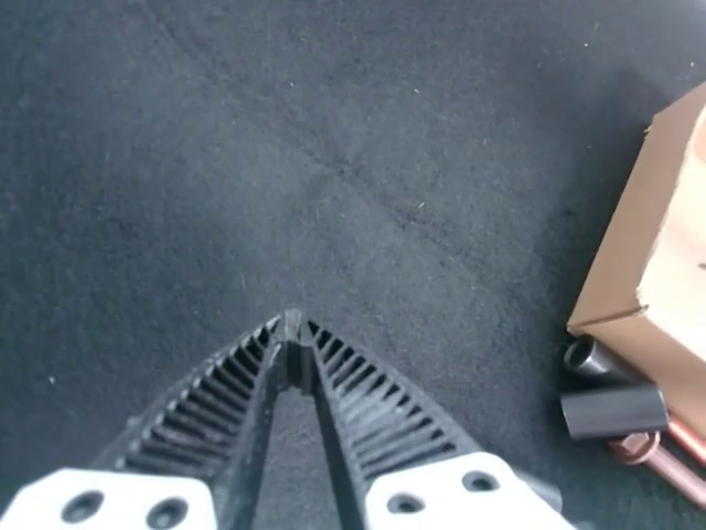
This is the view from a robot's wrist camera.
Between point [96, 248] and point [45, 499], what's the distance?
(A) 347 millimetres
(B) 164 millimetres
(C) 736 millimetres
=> B
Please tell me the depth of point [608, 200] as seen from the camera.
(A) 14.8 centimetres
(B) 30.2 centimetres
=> B
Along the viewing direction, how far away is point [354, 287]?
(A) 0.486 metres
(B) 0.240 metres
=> B
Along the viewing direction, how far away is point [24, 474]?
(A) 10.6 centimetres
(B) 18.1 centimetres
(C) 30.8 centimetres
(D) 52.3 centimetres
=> B
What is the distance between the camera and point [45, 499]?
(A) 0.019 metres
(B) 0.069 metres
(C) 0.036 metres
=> B
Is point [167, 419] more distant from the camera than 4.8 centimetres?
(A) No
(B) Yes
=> B
